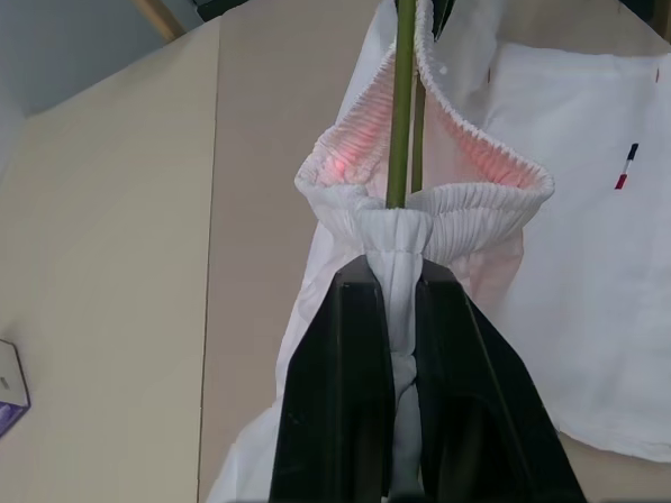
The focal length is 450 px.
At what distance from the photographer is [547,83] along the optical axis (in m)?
0.314

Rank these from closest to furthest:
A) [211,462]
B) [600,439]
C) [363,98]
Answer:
[363,98] < [600,439] < [211,462]

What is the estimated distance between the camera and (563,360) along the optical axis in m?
0.214

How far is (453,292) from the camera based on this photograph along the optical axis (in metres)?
0.073

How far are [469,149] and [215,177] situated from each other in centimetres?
34.4

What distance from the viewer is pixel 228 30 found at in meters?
0.590

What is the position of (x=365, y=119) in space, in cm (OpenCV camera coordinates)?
(0.9, -3.8, 12.7)

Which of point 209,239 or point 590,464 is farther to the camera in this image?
point 209,239

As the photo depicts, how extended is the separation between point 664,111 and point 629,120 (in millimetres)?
19

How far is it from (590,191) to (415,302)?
22.9 cm

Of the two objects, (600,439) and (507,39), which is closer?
(600,439)

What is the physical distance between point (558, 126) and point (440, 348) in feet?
0.926

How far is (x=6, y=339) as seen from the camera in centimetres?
43.4

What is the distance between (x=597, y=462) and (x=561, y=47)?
0.943 ft

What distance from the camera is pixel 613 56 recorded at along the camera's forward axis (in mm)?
303

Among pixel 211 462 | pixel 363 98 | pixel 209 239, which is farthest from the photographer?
pixel 209 239

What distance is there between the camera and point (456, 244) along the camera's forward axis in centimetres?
9.9

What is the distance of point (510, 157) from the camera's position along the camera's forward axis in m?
0.112

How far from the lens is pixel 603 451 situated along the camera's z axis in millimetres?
194

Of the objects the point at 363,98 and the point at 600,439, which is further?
the point at 600,439

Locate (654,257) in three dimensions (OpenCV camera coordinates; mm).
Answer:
(165, 3, 223)

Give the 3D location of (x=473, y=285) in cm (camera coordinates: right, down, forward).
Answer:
(3.9, 1.0, 12.5)

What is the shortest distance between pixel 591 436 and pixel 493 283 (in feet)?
0.400
